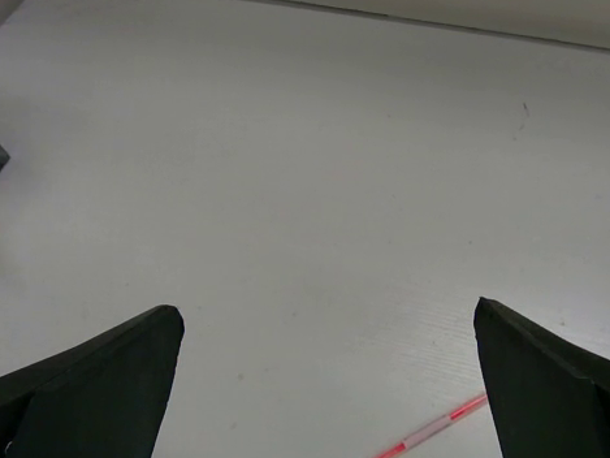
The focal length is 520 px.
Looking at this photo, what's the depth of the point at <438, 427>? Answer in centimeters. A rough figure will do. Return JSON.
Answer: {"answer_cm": 45}
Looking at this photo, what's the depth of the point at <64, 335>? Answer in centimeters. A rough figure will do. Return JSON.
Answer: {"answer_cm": 57}
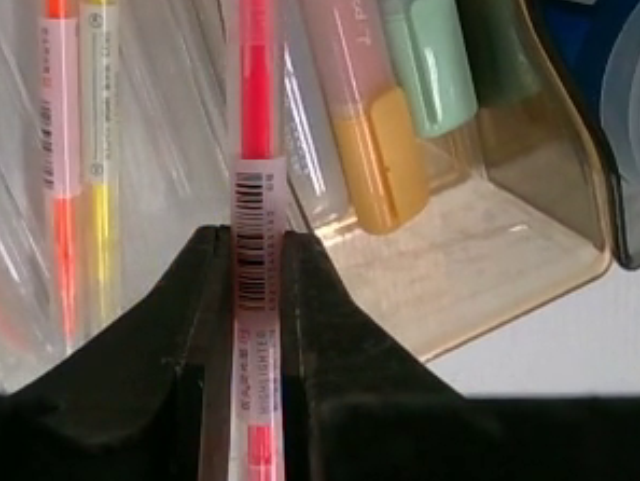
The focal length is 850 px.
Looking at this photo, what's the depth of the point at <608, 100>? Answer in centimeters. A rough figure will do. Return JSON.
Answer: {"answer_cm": 21}
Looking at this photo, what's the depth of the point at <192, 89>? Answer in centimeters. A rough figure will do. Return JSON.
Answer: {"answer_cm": 24}
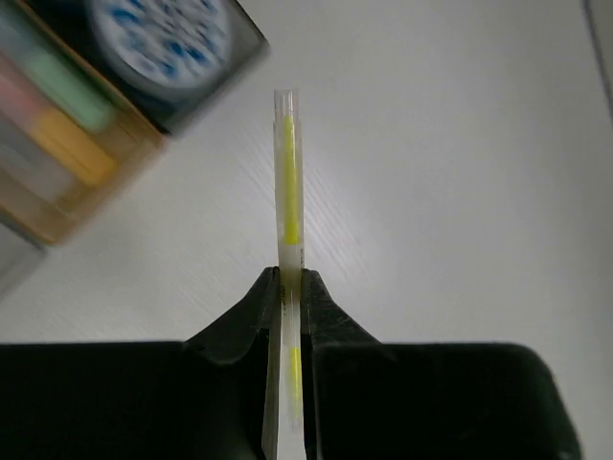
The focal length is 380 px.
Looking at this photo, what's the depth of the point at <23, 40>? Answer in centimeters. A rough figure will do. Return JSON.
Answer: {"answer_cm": 20}
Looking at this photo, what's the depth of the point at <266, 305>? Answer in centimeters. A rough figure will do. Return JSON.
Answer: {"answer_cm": 10}
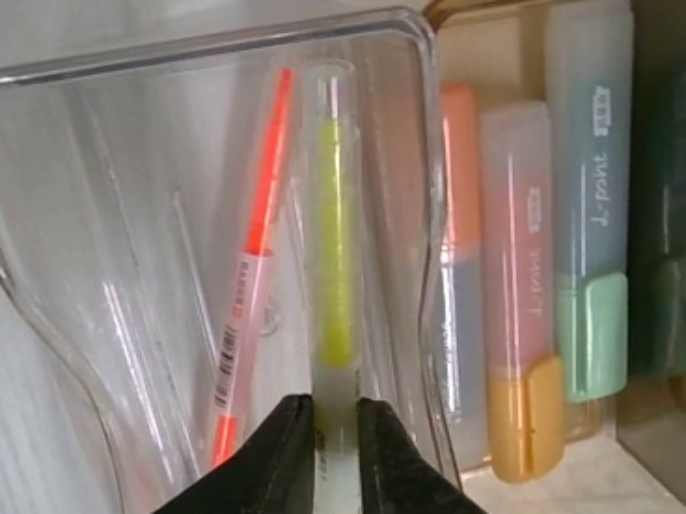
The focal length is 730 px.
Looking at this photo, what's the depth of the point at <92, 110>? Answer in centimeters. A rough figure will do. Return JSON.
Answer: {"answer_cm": 18}
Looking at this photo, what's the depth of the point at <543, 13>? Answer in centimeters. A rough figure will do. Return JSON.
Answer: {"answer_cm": 19}
